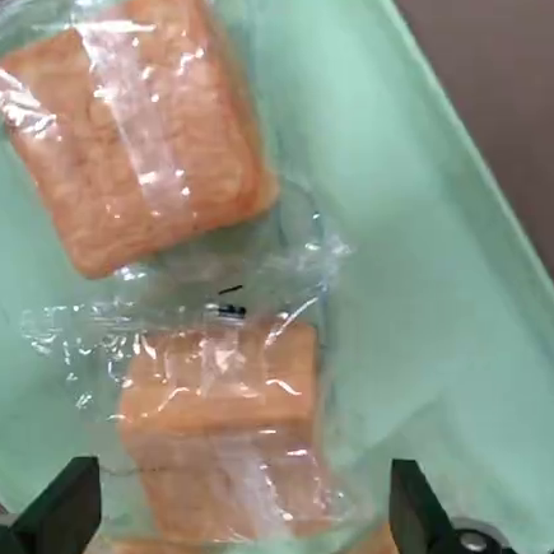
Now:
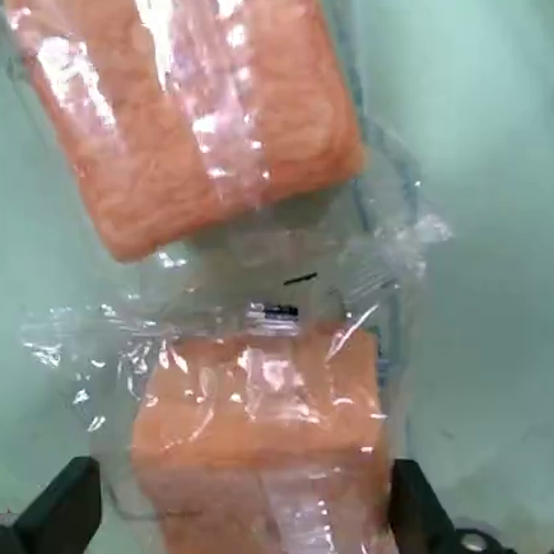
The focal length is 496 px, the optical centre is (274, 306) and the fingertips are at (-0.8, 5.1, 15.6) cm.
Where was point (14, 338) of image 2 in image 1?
[4, 333]
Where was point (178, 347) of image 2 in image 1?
[148, 339]
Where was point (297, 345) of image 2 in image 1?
[242, 338]
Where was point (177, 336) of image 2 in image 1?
[146, 331]
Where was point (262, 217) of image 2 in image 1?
[195, 245]
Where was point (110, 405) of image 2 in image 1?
[94, 385]
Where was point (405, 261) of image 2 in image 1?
[316, 276]
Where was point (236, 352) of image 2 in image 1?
[193, 343]
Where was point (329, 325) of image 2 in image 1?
[268, 322]
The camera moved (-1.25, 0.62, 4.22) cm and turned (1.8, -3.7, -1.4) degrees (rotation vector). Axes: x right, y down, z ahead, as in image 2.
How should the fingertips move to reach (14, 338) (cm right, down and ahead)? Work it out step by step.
In image 1: (4, 333)
Lens distortion: small, but the point shifts too little to triangulate reliably
Estimated depth: about 18.9 cm
Right of the camera = (x - centre x) * depth / focal length = (14 - 274) * 18.9 / 496 = -9.9 cm
Down from the camera = (y - centre y) * depth / focal length = (338 - 306) * 18.9 / 496 = 1.2 cm
From the fingertips = (right, down, depth) - fingertips = (-9.9, 1.2, 18.9) - (-0.8, 5.1, 15.6) = (-9.1, -3.9, 3.3) cm
Between the fingers? no
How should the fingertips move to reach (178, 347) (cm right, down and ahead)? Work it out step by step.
In image 1: (148, 339)
Lens distortion: too large to triangulate
Estimated depth: about 14.2 cm
Right of the camera = (x - centre x) * depth / focal length = (178 - 274) * 14.2 / 496 = -2.7 cm
Down from the camera = (y - centre y) * depth / focal length = (347 - 306) * 14.2 / 496 = 1.2 cm
From the fingertips = (right, down, depth) - fingertips = (-2.7, 1.2, 14.2) - (-0.8, 5.1, 15.6) = (-1.9, -3.9, -1.4) cm
Between the fingers? no
